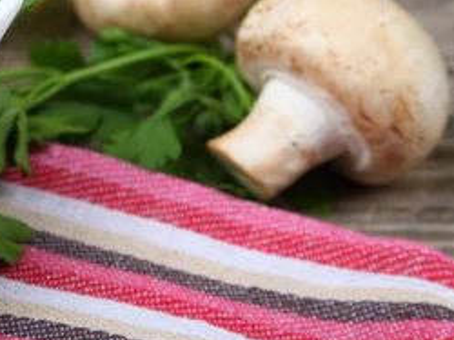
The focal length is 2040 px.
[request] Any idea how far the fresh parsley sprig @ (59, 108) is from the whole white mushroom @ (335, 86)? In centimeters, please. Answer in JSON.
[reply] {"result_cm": 7.1}
